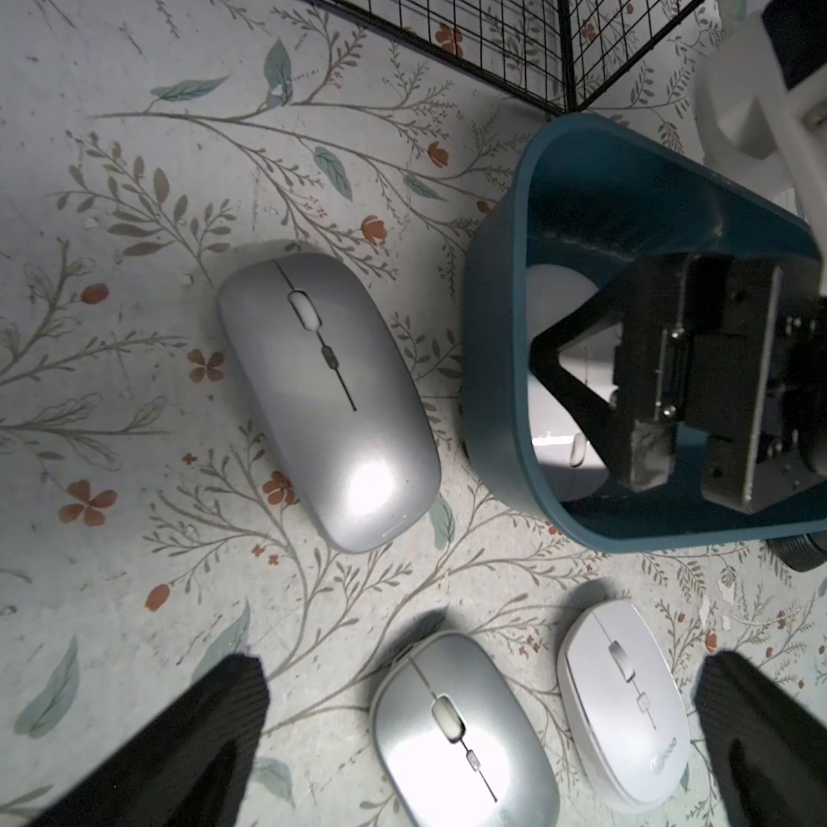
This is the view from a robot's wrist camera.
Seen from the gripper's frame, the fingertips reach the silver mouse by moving 0.05 m left, 0.02 m up and 0.09 m forward.
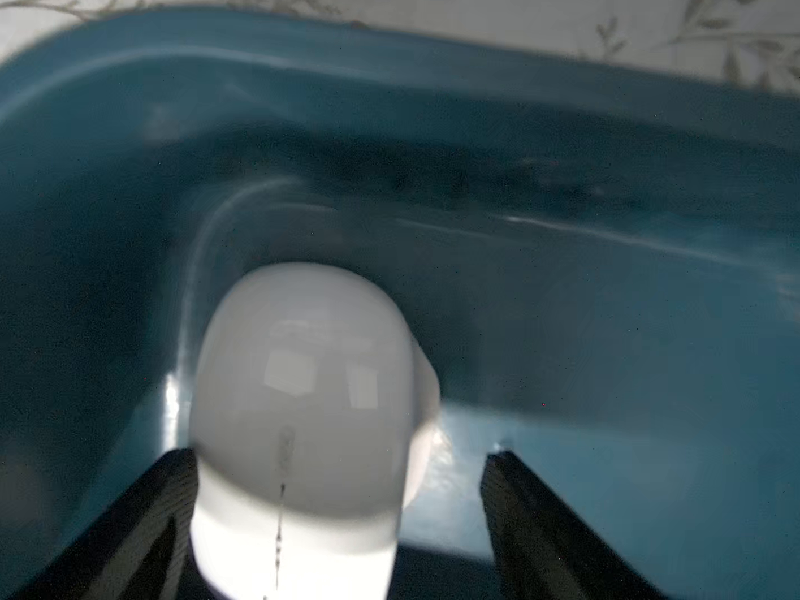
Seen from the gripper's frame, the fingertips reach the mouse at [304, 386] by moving 0.01 m left, 0.02 m up and 0.00 m forward.
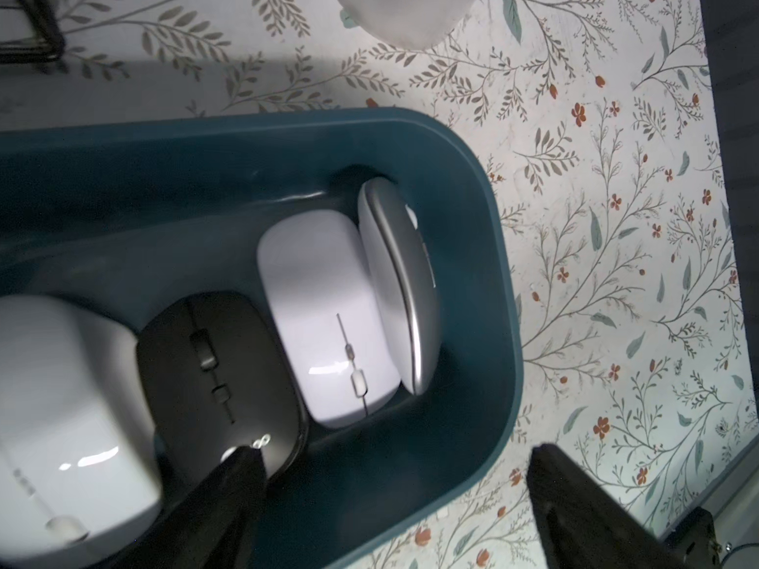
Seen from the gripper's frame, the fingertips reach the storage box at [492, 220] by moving 0.05 m right, 0.04 m up and 0.09 m forward.
